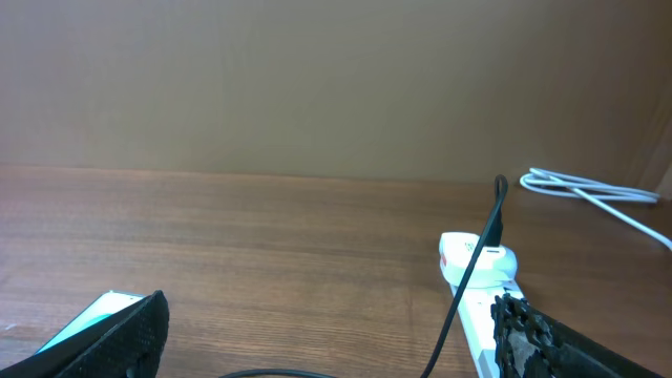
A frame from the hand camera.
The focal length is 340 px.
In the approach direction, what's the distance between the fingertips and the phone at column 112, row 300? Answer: 19.0 centimetres
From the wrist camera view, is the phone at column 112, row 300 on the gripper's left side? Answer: yes
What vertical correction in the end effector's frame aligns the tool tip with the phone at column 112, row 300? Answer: 17.5 centimetres down
